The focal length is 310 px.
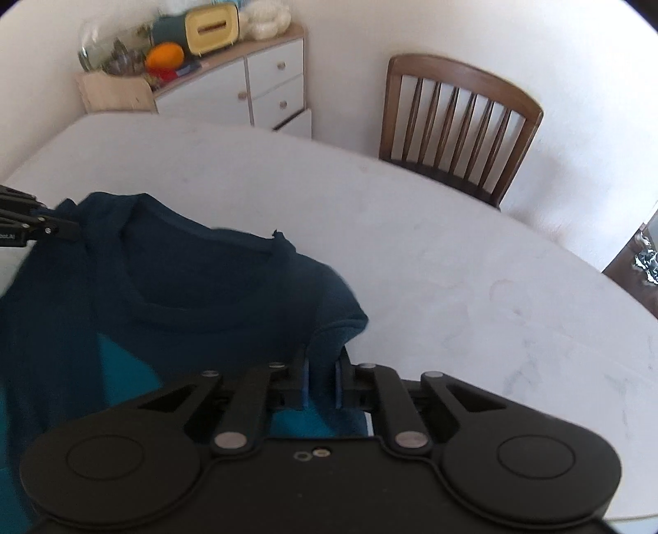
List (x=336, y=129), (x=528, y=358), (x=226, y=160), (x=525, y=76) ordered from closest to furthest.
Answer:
1. (x=528, y=358)
2. (x=226, y=160)
3. (x=525, y=76)
4. (x=336, y=129)

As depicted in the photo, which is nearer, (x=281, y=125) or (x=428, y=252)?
(x=428, y=252)

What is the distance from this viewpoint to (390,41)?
0.655 metres

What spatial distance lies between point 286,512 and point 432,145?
0.978 metres

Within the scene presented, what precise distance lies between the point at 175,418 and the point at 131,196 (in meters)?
0.297

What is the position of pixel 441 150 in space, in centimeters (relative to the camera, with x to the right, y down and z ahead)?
(34.9, -40.7, 82.3)

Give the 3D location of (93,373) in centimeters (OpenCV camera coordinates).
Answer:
(-17.4, 6.7, 17.3)

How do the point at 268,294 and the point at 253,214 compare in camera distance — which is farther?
the point at 253,214

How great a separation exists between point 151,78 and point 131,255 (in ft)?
1.423

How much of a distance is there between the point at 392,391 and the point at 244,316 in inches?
5.71

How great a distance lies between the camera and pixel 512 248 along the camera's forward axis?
0.256 meters

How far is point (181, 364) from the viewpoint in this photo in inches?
7.27

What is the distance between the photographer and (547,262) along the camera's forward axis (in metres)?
0.250

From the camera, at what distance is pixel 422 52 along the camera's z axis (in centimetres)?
64.5

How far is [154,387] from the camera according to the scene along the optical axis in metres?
0.174

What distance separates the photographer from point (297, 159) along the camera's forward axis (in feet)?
1.049

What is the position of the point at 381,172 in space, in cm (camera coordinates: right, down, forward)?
(5.9, -11.9, 31.0)

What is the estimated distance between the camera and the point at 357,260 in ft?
0.796

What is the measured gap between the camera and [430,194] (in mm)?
293

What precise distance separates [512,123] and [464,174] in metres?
0.240

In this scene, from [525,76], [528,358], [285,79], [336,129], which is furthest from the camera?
[336,129]

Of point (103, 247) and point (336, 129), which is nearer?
point (103, 247)

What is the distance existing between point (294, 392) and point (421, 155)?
93.1 centimetres
